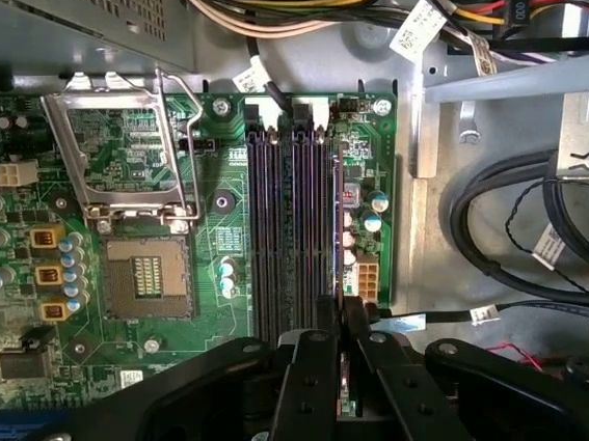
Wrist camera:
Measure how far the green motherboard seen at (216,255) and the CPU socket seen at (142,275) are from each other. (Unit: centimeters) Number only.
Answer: 3.7
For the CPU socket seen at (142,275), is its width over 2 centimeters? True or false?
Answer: True.
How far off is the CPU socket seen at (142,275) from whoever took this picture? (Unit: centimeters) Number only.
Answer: 19.9
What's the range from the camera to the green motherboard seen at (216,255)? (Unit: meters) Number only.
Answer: 0.199
